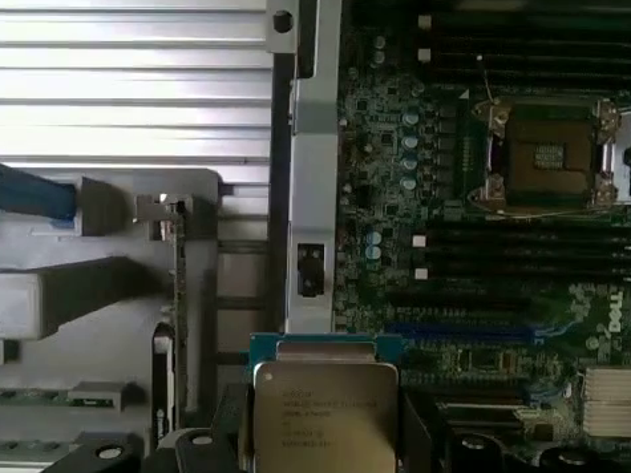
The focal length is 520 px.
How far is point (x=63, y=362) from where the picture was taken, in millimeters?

349 mm, roughly.

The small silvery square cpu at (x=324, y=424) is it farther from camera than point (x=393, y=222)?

no

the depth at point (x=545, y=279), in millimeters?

Roughly 353 mm from the viewpoint.

